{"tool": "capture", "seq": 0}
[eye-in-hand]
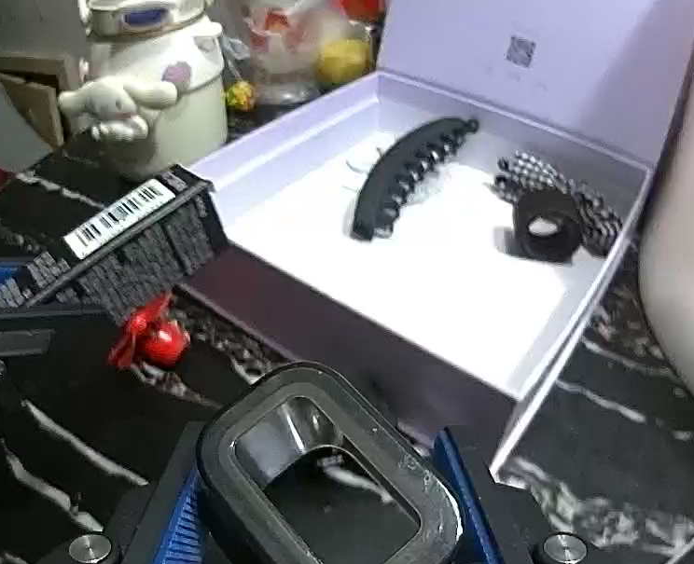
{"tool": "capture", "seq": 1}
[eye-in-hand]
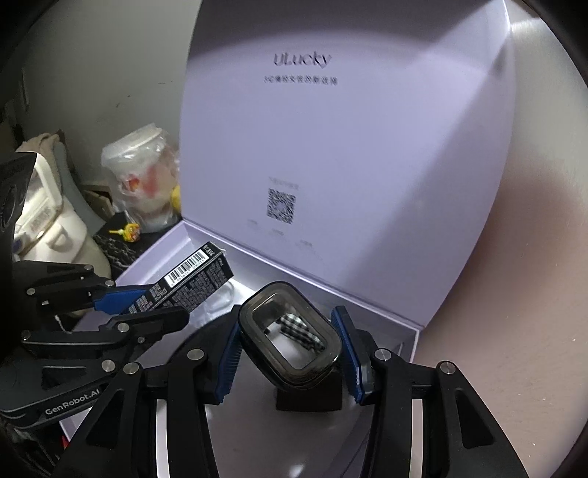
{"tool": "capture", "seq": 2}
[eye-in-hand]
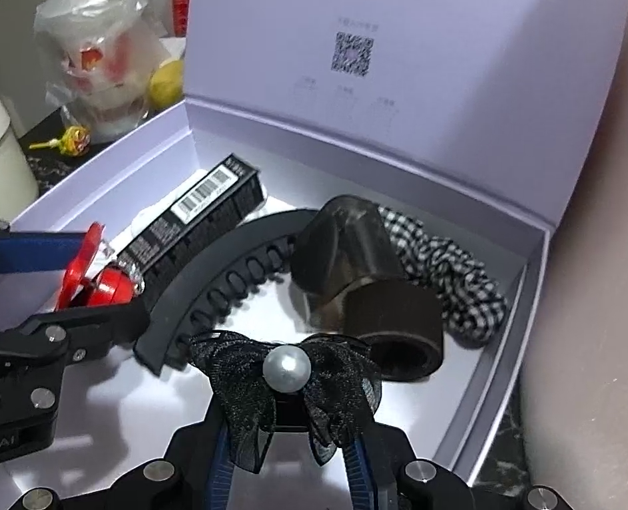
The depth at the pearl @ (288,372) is 92 millimeters.
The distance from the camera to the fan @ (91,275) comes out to 149 millimeters.
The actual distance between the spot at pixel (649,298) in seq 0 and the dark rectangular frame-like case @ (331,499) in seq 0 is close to 222 millimeters.
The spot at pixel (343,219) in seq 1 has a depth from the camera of 120 millimeters.
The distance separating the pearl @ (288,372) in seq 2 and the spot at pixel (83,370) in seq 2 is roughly 136 millimeters.
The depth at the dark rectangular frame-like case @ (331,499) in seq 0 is 235 millimeters.
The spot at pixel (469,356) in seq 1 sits 144 millimeters from the camera.
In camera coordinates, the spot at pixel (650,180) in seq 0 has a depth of 328 millimeters.
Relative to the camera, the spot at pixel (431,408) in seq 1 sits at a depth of 54 millimeters.
